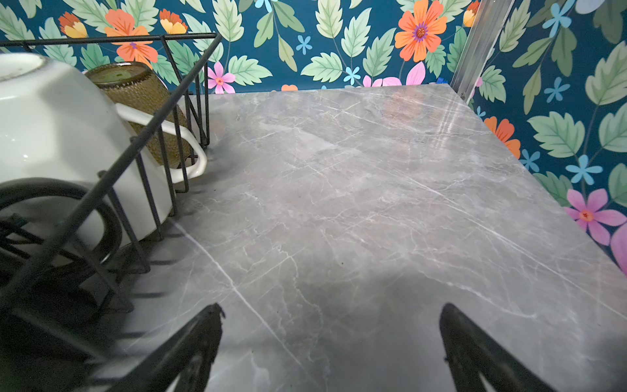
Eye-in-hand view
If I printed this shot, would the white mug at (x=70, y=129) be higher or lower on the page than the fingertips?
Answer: higher
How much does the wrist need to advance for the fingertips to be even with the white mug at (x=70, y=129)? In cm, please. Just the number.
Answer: 6
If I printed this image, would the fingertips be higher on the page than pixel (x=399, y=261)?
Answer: no
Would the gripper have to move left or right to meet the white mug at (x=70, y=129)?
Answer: left
